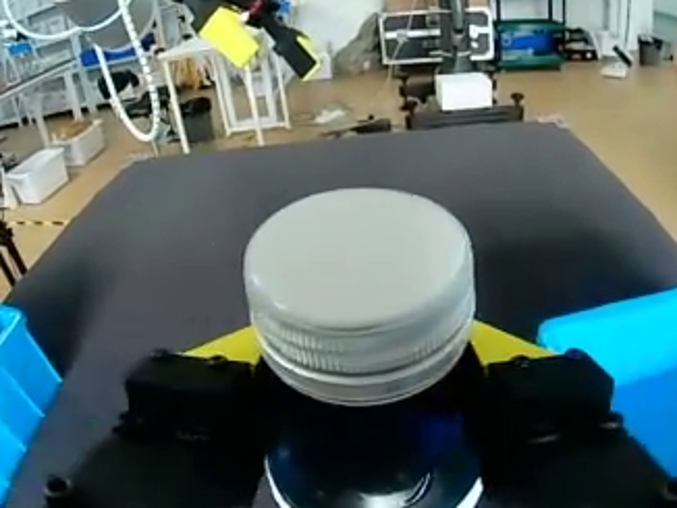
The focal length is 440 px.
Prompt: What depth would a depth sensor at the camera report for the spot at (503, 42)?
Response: Estimated at 3342 mm.

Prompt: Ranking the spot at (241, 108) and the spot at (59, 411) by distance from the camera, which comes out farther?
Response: I'd go with the spot at (241, 108).

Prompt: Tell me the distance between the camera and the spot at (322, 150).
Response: The depth is 591 mm.

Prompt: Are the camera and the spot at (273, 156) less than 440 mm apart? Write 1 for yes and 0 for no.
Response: 0

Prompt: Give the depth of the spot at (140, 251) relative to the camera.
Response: Around 439 mm.

